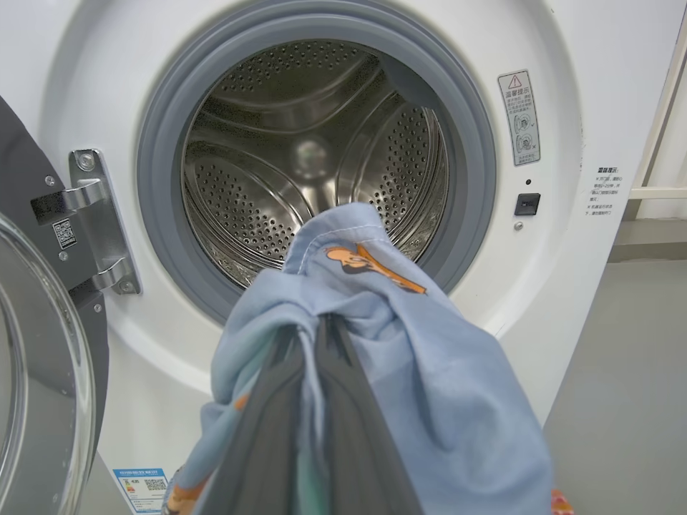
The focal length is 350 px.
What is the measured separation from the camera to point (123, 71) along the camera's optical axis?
0.25 m

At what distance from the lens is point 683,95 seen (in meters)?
1.17

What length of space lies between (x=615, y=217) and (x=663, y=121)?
1240 mm

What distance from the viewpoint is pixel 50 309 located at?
168 millimetres

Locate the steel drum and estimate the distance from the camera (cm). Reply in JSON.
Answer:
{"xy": [308, 164], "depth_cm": 61.3}

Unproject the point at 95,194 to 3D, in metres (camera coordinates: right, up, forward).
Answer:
(-0.205, 0.052, 0.276)

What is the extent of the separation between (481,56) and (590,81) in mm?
91

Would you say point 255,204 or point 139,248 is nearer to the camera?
point 139,248

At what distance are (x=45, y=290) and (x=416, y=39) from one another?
29.5 cm

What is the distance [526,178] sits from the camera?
0.34m

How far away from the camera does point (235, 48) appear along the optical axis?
0.25 m

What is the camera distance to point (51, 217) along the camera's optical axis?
0.24 meters

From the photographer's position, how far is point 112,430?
0.39 m

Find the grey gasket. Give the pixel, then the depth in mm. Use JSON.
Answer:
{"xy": [479, 179], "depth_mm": 332}

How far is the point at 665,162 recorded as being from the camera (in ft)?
4.23

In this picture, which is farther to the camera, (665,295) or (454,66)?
(665,295)

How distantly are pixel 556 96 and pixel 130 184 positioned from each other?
1.217 ft

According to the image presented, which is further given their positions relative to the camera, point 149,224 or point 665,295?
point 665,295

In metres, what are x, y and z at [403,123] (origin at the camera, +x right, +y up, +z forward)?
(0.100, 0.226, 0.599)

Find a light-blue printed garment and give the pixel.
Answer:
[436,378]
